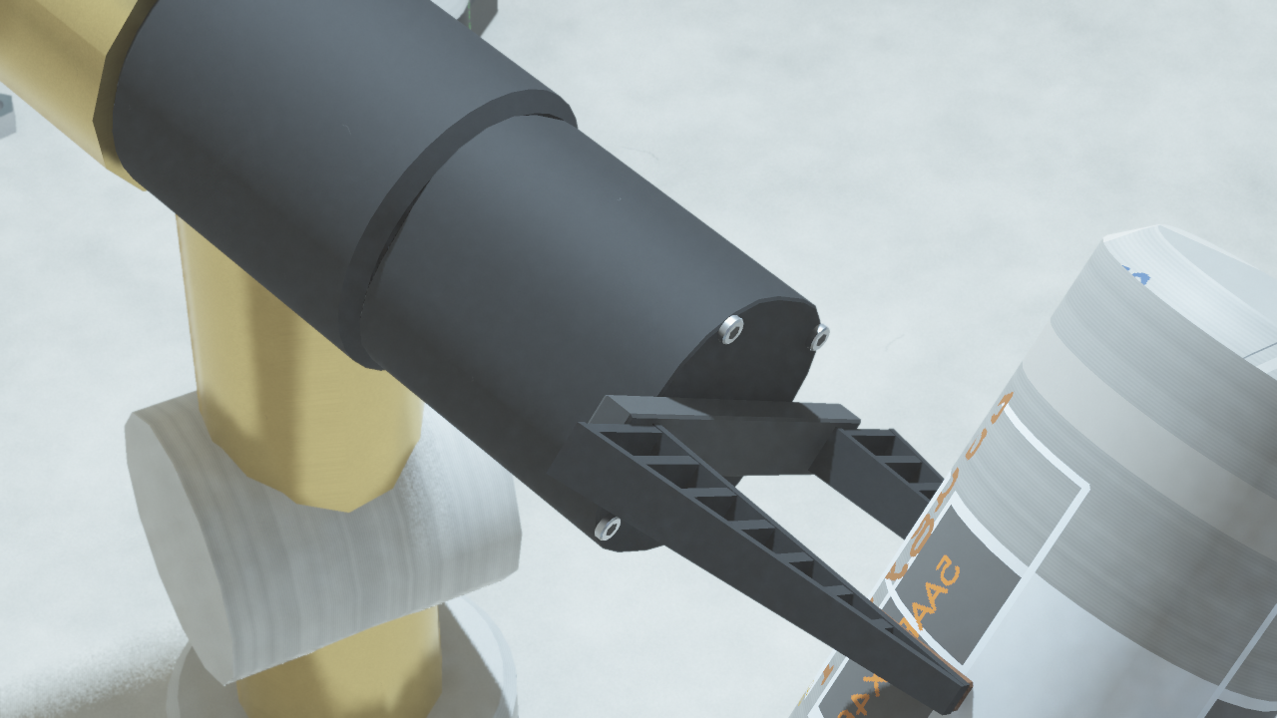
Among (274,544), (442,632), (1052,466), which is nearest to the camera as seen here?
(1052,466)

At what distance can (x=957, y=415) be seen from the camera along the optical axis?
1.030m

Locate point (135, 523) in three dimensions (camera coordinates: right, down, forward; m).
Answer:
(-0.172, 0.056, 0.991)

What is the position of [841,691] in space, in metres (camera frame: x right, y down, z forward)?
(0.031, 0.052, 0.449)

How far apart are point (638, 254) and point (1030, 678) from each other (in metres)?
0.098

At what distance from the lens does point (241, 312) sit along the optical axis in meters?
0.749

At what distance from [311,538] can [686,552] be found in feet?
1.240

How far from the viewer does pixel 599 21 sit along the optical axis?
1217mm

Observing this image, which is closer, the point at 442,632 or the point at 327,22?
the point at 327,22

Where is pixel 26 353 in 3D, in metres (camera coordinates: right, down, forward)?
(-0.223, -0.002, 1.058)

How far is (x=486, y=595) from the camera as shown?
37.95 inches

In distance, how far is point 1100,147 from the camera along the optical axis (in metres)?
1.149

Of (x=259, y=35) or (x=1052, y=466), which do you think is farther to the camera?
(x=259, y=35)

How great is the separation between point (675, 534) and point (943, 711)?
0.047m

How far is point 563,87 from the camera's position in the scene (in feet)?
3.877

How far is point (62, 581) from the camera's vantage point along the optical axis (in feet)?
3.182

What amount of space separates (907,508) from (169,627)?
49.4 cm

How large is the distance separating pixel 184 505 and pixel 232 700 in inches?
4.28

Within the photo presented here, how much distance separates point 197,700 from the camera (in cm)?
88.2

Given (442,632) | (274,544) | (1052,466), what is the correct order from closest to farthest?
1. (1052,466)
2. (274,544)
3. (442,632)

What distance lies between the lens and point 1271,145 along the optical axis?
1.149 m

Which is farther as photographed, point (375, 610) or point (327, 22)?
point (375, 610)

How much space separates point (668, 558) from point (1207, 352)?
0.570 metres
